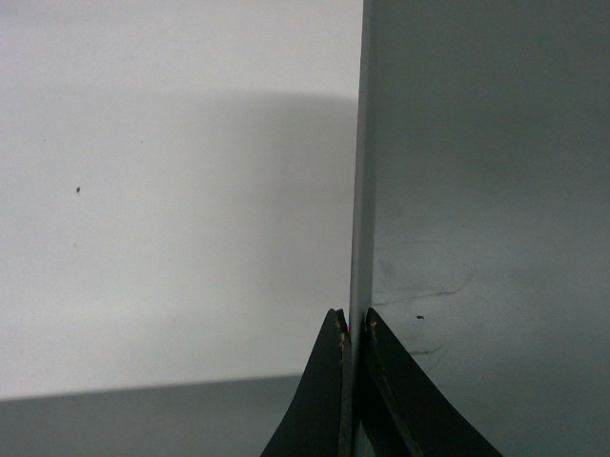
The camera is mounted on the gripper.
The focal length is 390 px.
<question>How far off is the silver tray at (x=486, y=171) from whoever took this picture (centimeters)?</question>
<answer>The silver tray at (x=486, y=171) has a depth from the camera of 11.7 centimeters.</answer>
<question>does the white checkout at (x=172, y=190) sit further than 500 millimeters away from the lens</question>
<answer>nope</answer>
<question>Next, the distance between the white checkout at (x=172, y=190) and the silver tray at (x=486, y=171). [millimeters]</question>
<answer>The distance of the white checkout at (x=172, y=190) from the silver tray at (x=486, y=171) is about 187 millimeters.</answer>
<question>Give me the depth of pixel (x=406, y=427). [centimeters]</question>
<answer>Seen from the camera, pixel (x=406, y=427) lies at a depth of 6.6 centimeters.</answer>
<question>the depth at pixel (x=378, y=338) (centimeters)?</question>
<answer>The camera sees pixel (x=378, y=338) at a depth of 8.4 centimeters.</answer>
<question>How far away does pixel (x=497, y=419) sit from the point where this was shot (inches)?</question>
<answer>In this image, the depth of pixel (x=497, y=419) is roughly 4.0 inches.</answer>
